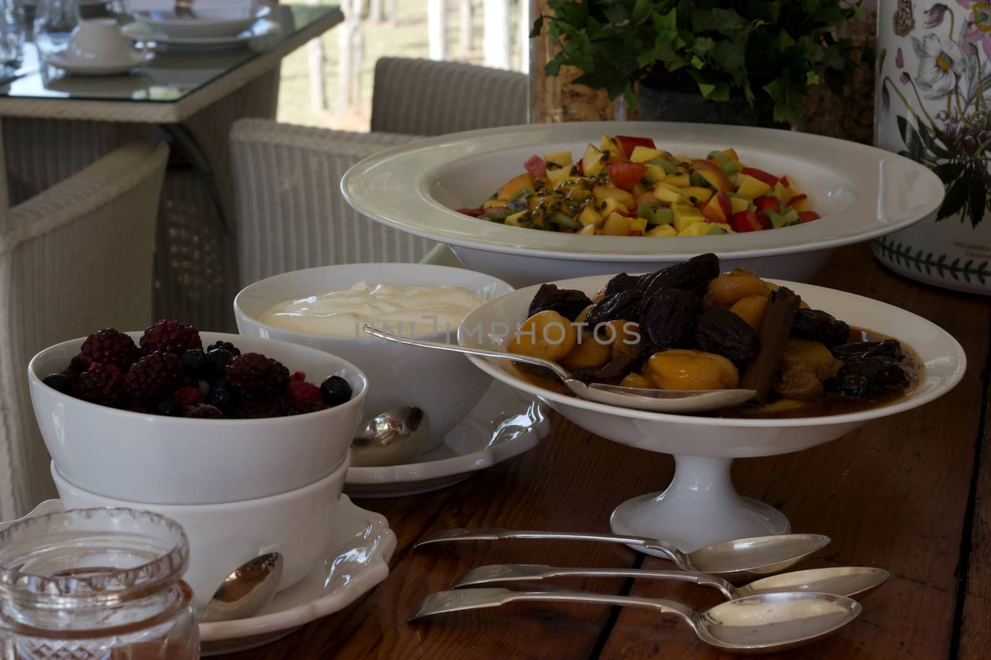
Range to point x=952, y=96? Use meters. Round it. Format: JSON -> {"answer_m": 1.18}
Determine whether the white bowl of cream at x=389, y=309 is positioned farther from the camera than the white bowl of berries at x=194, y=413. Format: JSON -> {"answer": true}
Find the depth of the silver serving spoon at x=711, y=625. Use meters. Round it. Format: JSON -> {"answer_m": 0.75}
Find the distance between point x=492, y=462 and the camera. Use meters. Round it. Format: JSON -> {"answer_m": 0.89}
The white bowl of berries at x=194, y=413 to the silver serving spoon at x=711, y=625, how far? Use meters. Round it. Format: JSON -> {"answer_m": 0.25}
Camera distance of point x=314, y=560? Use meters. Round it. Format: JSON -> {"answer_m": 0.77}
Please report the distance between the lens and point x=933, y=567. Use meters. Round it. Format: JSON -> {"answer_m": 0.82}
